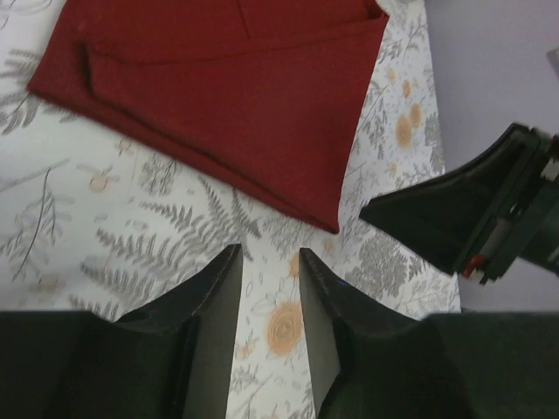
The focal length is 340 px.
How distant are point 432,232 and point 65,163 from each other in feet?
0.764

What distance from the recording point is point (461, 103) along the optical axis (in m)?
0.499

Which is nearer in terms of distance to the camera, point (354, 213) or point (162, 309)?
point (162, 309)

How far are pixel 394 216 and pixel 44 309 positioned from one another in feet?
0.757

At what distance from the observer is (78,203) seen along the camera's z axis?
0.181m

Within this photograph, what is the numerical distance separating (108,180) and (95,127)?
0.029 metres

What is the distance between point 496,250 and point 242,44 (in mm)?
219

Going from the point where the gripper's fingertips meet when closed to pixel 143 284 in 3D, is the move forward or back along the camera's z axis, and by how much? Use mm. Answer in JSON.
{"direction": "forward", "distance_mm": 57}

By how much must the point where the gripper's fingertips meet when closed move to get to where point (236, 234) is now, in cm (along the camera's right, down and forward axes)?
(-2.5, -0.2, 10.3)

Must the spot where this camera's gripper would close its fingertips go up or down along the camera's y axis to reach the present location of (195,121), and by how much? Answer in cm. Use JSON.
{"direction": "up", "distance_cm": 7.7}

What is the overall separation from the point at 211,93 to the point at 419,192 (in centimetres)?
15.9

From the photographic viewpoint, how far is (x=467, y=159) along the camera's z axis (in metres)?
0.521

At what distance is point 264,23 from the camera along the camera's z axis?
25.9 centimetres

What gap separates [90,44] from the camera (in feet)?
0.587

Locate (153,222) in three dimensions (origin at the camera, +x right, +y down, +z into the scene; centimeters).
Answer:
(-7.3, 0.6, 20.9)

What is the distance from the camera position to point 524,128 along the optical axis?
8.80 inches

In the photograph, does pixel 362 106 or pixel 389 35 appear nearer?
pixel 362 106

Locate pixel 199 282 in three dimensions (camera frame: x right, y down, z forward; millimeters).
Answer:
(-21, 20, 100)

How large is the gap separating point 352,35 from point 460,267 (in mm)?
244

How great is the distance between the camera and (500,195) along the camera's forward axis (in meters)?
0.199

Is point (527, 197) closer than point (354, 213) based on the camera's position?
Yes

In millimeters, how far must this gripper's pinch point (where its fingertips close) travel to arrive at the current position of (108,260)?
101

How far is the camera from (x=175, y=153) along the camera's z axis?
214 mm

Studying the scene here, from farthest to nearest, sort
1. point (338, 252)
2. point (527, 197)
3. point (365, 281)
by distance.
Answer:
point (365, 281), point (338, 252), point (527, 197)

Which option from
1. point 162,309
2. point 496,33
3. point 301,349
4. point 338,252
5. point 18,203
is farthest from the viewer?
point 496,33

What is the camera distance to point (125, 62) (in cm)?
19.1

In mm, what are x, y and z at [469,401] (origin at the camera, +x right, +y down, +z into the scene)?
(17, 16, 28)
